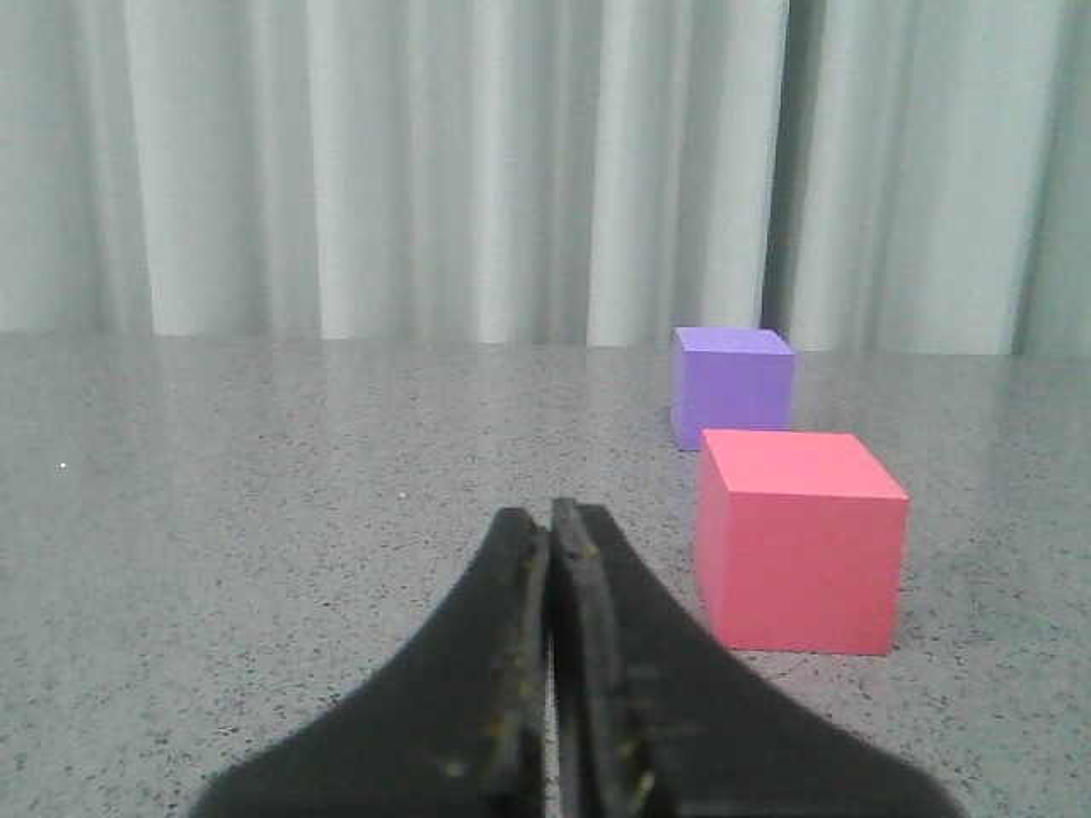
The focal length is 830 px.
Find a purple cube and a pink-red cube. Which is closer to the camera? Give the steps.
Purple cube: pixel (732, 385), depth ≈ 47.1 cm
Pink-red cube: pixel (800, 537), depth ≈ 28.4 cm
Comparison: 28.4 < 47.1
Closer to the camera: pink-red cube
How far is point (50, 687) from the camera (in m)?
0.270
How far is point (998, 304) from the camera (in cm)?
70.2
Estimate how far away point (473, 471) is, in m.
0.447
